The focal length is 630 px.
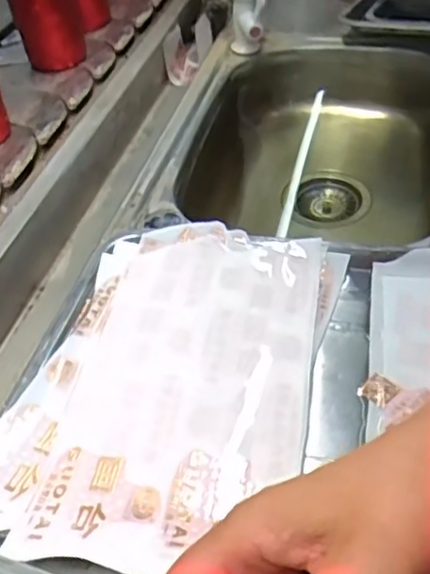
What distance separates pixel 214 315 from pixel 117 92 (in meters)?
0.339

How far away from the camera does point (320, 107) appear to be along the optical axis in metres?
0.805

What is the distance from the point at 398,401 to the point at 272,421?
0.288 ft

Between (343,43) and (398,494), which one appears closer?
(398,494)

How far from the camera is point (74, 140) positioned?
636mm

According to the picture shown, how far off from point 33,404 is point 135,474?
95 millimetres

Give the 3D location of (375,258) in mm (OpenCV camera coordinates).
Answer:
(134, -24, 517)

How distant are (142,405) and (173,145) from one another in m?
0.345

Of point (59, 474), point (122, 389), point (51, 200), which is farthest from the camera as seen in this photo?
point (51, 200)

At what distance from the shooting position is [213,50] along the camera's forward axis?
0.864 meters

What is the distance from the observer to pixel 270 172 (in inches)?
32.08

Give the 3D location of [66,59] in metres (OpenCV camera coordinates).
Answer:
(-0.191, -0.293, 0.813)

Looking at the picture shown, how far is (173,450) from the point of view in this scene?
411mm

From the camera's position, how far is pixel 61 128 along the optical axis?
709mm

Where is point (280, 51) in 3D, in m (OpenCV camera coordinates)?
(0.094, -0.334, 0.884)

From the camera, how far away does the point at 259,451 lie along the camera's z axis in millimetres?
406

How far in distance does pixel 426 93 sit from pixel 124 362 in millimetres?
600

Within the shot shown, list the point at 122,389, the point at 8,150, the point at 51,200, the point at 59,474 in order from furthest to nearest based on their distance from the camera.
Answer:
1. the point at 8,150
2. the point at 51,200
3. the point at 122,389
4. the point at 59,474

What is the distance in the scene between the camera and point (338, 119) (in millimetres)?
796

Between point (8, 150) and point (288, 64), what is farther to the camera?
point (288, 64)

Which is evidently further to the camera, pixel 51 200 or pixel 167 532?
pixel 51 200

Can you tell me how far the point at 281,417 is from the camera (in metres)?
0.423

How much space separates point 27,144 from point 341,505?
0.564 m
